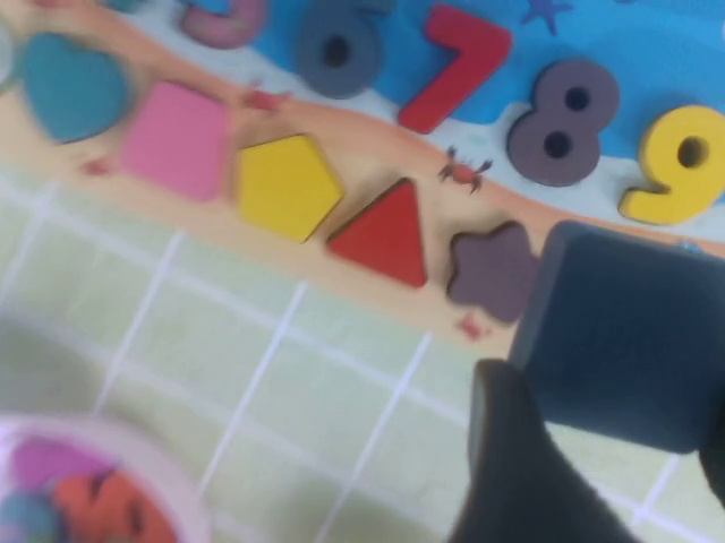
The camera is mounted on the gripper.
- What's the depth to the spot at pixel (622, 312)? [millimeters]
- 114 millimeters
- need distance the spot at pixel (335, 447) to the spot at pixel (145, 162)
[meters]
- 0.126 meters
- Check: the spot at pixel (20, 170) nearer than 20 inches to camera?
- Yes
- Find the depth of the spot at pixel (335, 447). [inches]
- 10.1 inches
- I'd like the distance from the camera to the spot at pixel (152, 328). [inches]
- 10.2 inches
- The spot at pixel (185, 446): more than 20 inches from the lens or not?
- No
